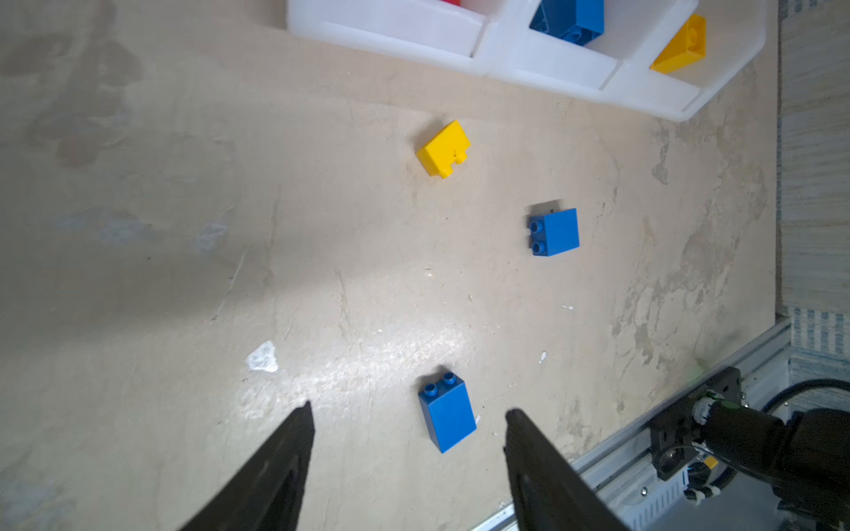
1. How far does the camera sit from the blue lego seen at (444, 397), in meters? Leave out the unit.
0.206
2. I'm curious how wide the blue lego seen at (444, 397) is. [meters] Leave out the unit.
0.035
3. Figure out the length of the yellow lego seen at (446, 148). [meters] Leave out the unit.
0.035
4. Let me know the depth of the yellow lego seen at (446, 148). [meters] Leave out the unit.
0.198
